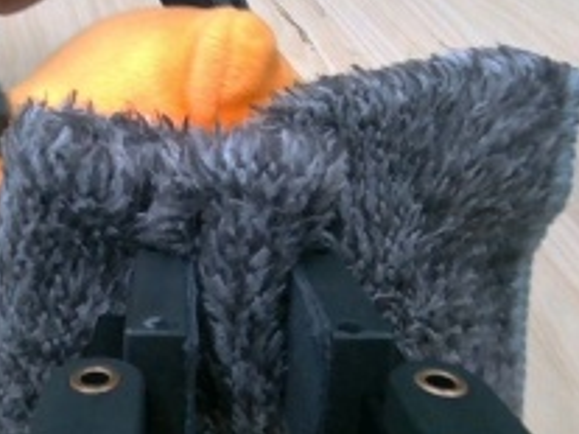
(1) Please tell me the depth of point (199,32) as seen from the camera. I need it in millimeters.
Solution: 145 millimeters
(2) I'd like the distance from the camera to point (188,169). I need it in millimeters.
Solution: 86 millimeters
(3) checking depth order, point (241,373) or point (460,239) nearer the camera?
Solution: point (241,373)
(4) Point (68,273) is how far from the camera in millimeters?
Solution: 84 millimeters
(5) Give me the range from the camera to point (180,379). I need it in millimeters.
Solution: 70 millimeters
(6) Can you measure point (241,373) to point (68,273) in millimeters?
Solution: 29 millimeters
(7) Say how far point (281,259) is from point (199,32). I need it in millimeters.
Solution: 78 millimeters
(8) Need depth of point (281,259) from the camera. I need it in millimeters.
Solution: 88 millimeters
